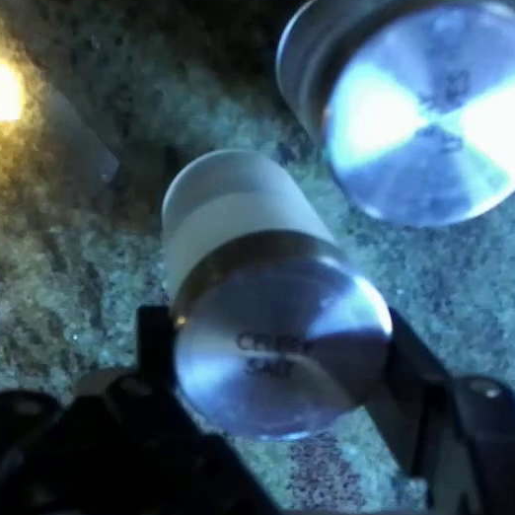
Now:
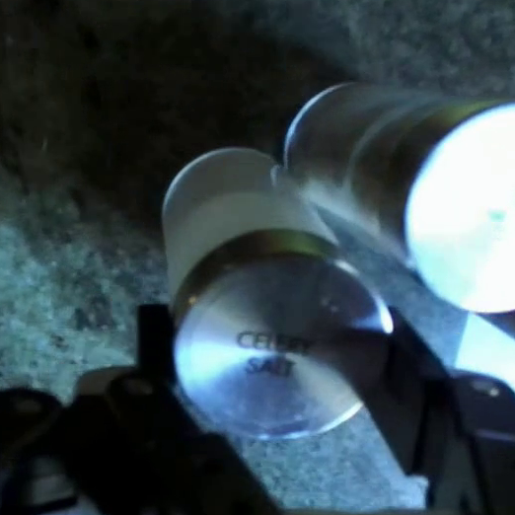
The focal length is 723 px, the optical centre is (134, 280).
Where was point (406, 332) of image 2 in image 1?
on the gripper
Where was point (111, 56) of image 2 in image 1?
out of view
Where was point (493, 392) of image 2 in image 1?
on the gripper
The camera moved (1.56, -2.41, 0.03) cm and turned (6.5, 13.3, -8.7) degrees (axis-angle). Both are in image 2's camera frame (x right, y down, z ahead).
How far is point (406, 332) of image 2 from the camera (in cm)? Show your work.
Same point in image 1: it moves with the camera, so can't triangulate
Depth by eye ≈ 15.2 cm
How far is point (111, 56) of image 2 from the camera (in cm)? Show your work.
Same point in image 1: out of view, so can't triangulate
Depth by eye ≈ 22.5 cm
